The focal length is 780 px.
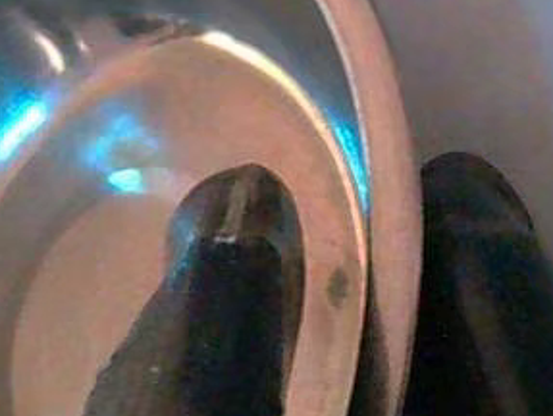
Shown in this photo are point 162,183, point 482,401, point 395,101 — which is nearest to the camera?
point 482,401

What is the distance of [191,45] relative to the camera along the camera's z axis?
15.0cm

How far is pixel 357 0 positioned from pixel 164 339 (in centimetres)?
5.0

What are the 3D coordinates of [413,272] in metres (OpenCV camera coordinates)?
(0.013, 0.006, 0.073)

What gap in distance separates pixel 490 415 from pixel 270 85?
0.281 feet

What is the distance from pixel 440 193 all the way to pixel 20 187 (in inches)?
4.63

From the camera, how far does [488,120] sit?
0.104 m

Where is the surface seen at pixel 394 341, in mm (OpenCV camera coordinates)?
(11, 12, 71)

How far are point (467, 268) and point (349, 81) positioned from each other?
3.1 cm

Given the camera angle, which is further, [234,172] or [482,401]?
[234,172]

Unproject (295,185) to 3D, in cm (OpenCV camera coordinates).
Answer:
(0.3, -0.4, 12.7)

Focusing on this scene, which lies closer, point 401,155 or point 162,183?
point 401,155

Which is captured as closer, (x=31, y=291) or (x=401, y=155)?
(x=401, y=155)

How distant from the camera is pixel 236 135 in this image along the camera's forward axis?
0.138 m

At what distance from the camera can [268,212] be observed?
8.8 cm

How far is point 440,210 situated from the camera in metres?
0.077

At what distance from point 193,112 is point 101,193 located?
3.0 centimetres

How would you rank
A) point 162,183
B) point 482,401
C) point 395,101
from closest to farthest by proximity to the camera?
point 482,401 → point 395,101 → point 162,183

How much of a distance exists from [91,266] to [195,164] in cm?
3.4

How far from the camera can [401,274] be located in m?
0.073

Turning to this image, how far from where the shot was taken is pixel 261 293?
2.95 inches

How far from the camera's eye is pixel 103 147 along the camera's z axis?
0.533ft

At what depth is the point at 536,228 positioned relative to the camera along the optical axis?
9.5cm
